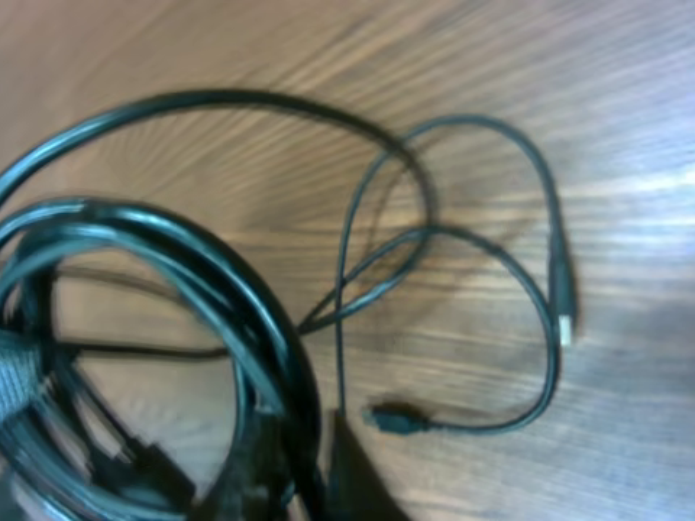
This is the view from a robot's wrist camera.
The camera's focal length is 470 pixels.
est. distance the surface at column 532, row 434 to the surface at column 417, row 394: 2.5 inches.
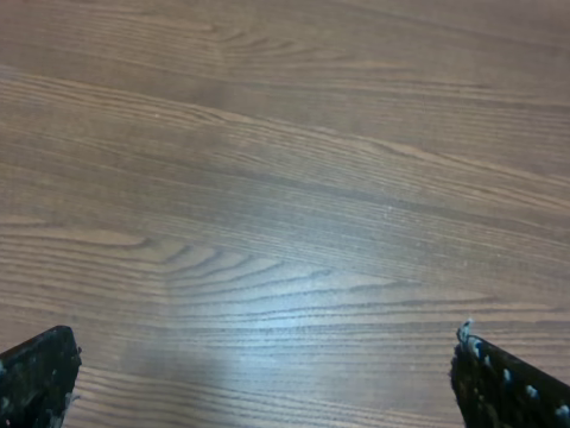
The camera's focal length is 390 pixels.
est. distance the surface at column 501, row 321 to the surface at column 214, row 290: 11.5 inches.
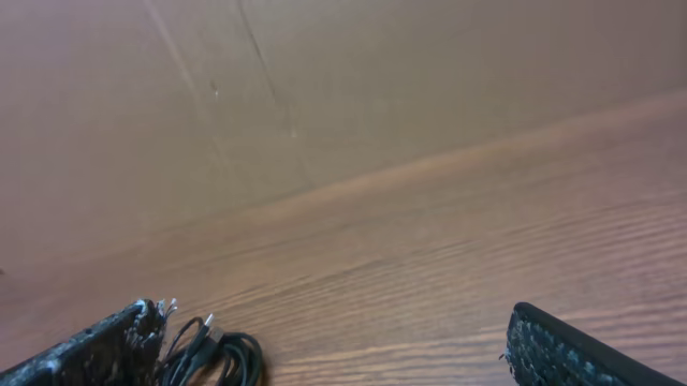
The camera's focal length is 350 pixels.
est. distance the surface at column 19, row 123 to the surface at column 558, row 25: 37.5 inches.
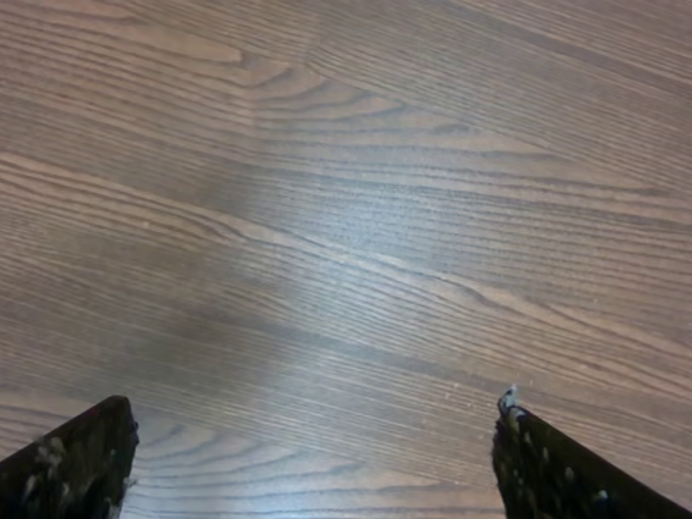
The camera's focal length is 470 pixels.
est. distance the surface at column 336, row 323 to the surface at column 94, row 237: 7.5 inches.
